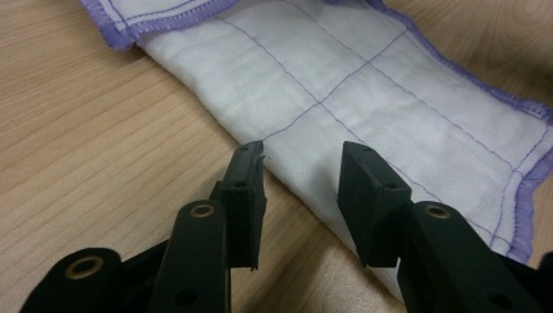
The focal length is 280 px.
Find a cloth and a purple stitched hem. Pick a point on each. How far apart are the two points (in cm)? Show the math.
Cloth: at (313, 74), depth ≈ 14.4 cm
Purple stitched hem: at (120, 39), depth ≈ 12.5 cm
Offset in the image plane ≈ 8.9 cm
Depth offset = 14.4 − 12.5 = 1.9 cm
Total distance = √(offset in the image plane² + depth offset²) = √(8.9² + 1.9²) = 9.1 cm
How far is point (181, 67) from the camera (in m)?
0.126
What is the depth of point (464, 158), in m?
0.132
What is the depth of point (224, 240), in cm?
5.9
